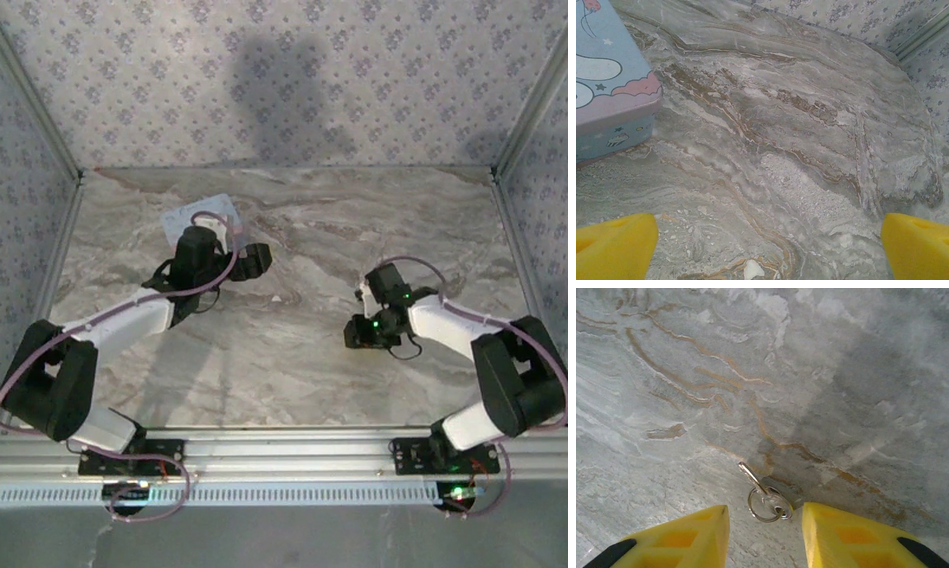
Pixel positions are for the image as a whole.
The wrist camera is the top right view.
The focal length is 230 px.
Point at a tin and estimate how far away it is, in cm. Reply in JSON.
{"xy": [608, 87], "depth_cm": 15.6}
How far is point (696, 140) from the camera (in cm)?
25.2
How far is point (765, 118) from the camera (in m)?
0.314
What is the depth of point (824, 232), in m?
0.278
